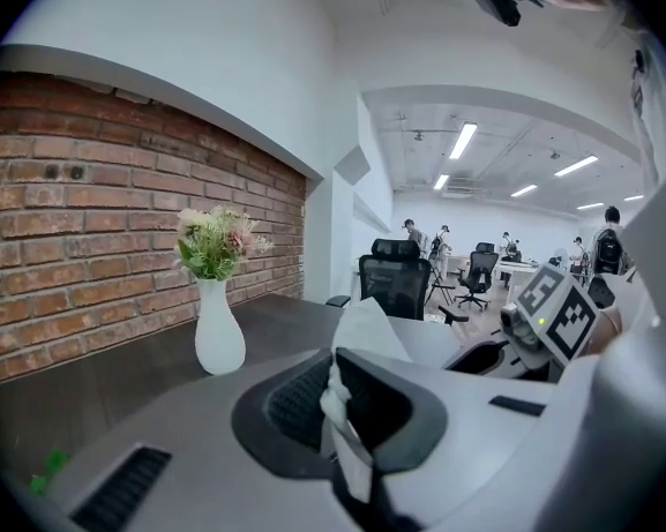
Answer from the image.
**Question:** Depth of pixel 239,174 from the viewer? I need it in mm. Leave out the unit.
**Answer:** 620

**Question:** how far away is pixel 201,194 from the camera in this shot
I need it in mm. Leave out the unit.
**Answer:** 486

**Question:** From where the camera stands, is pixel 412,277 or pixel 484,321 closer?
**Answer:** pixel 412,277

